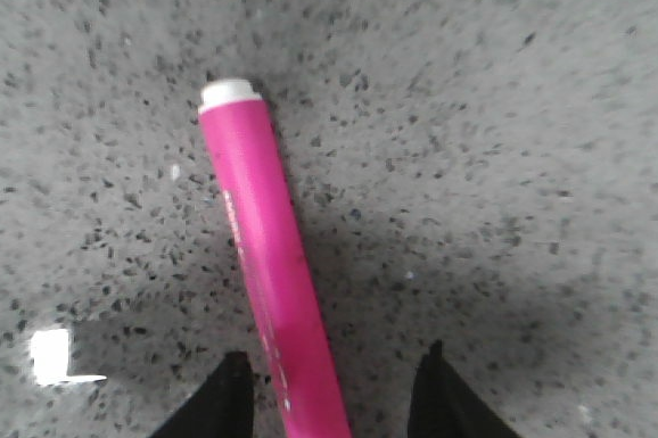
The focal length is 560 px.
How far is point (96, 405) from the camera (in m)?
0.14
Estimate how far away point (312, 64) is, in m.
0.14
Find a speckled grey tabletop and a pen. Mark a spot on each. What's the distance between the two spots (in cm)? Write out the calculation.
Speckled grey tabletop: pixel (520, 155), depth ≈ 15.0 cm
Pen: pixel (277, 324), depth ≈ 13.3 cm
Difference in the image plane ≈ 7.6 cm
Depth difference = 15.0 − 13.3 = 1.7 cm
Straight-line distance = √(difference in the image plane² + depth difference²) = √(7.6² + 1.7²) = 7.8 cm
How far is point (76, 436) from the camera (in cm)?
14.1
